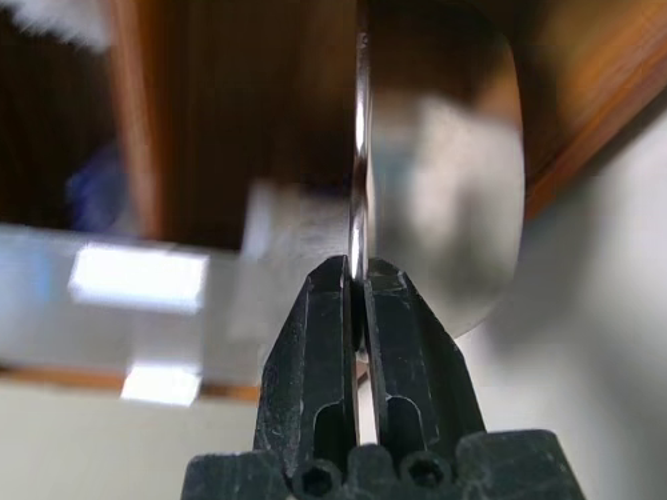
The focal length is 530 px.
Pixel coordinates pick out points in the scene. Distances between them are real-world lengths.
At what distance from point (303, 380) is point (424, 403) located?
1.7 cm

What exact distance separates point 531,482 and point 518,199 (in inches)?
3.53

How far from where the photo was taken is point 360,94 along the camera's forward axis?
114 millimetres

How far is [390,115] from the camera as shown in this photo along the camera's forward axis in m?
0.128

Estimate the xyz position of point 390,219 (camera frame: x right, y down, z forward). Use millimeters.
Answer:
(14, -8, 129)

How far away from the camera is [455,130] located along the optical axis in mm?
136

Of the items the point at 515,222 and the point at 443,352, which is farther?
the point at 515,222

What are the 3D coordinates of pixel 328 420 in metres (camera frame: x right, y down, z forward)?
(-0.001, 0.024, 0.073)

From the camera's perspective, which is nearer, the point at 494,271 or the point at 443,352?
the point at 443,352

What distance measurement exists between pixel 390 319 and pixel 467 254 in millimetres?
55

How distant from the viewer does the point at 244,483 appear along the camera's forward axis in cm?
6.4

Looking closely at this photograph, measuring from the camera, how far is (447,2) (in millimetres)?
164

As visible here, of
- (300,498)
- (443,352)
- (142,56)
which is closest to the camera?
(300,498)

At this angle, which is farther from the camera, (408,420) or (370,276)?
(370,276)

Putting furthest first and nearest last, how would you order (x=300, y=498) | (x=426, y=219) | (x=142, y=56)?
(x=142, y=56) > (x=426, y=219) > (x=300, y=498)

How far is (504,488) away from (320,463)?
22mm

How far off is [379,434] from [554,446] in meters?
0.023

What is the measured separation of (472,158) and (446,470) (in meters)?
0.090

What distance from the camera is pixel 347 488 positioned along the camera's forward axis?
0.206ft

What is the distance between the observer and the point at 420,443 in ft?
0.229

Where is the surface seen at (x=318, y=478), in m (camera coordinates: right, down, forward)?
(-0.002, 0.028, 0.065)

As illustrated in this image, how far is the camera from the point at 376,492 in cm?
6.2

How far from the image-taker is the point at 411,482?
6.4 centimetres
